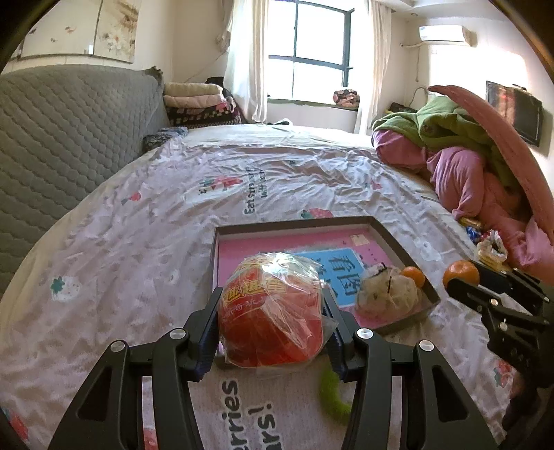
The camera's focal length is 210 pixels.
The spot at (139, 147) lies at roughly 93 centimeters from the camera.
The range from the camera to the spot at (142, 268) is 29 centimeters.
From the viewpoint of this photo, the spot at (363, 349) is 7 centimeters away.
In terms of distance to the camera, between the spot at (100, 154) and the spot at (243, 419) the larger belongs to the spot at (100, 154).
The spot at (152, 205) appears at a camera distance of 44 centimeters.
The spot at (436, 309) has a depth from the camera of 25 centimeters.
